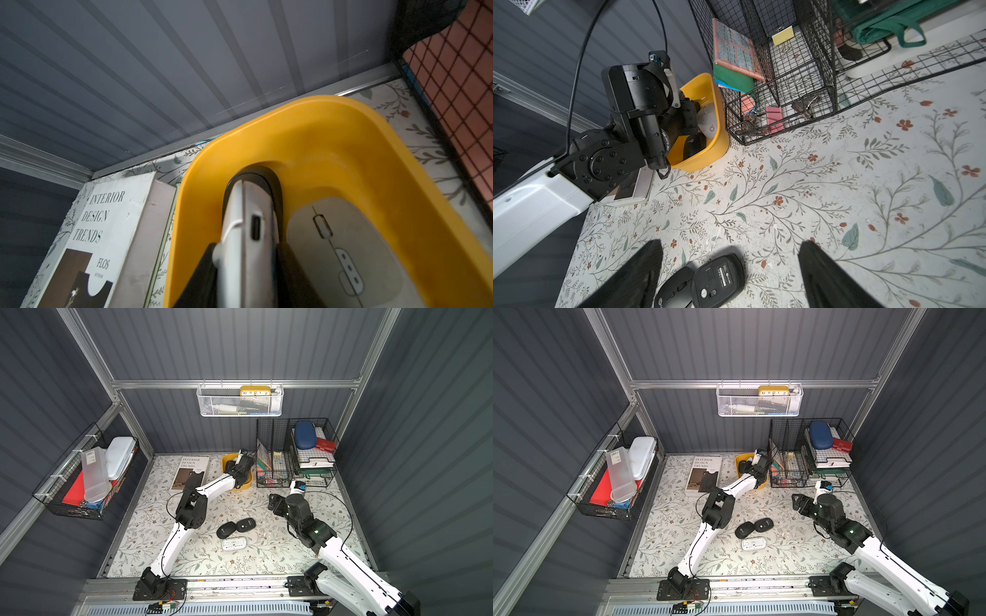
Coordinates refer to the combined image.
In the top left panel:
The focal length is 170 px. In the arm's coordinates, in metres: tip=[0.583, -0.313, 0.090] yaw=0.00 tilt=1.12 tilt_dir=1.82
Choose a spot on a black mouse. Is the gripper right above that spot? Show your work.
Black mouse: pixel (273, 177)
Where the gripper would land: (246, 251)
Gap right in the image ≈ 0.005 m
Gap up in the image ≈ 0.064 m
Image right, in the arm's axes = (cos(yaw), sin(yaw)) = (cos(0.00), sin(0.00)) = (1.000, 0.000)
Image up, in the arm's axes = (-sin(yaw), cos(yaw)) = (0.000, 1.000)
Move = gap right · image right + gap up · image up = 0.005 · (1.000, 0.000) + 0.064 · (0.000, 1.000) = (0.005, 0.064) m
Target = tip + move = (0.583, -0.313) + (0.005, 0.064) = (0.588, -0.249) m
Length of the move = √(0.005² + 0.064²) = 0.064 m
Lined up (within 0.02 m)? 0.064 ≥ 0.02, so no
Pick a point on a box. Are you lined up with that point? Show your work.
Box: pixel (320, 106)
Where the gripper would land: (246, 251)
Gap right in the image ≈ 0.059 m
Gap up in the image ≈ 0.089 m
Image right, in the arm's axes = (cos(yaw), sin(yaw)) = (cos(0.00), sin(0.00)) = (1.000, 0.000)
Image up, in the arm's axes = (-sin(yaw), cos(yaw)) = (0.000, 1.000)
Move = gap right · image right + gap up · image up = 0.059 · (1.000, 0.000) + 0.089 · (0.000, 1.000) = (0.059, 0.089) m
Target = tip + move = (0.583, -0.313) + (0.059, 0.089) = (0.642, -0.224) m
Length of the move = √(0.059² + 0.089²) = 0.107 m
Lined up (within 0.02 m)? 0.107 ≥ 0.02, so no
